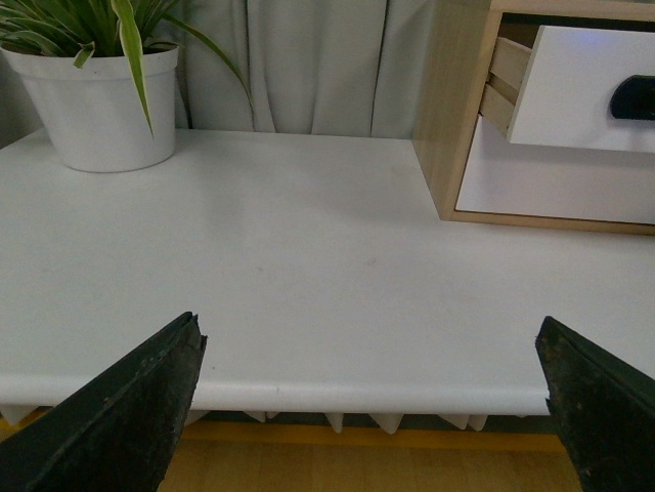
Estimate, in the real 3D scene, the distance from the table at pixel 307,267 to point 606,301.
26.0 centimetres

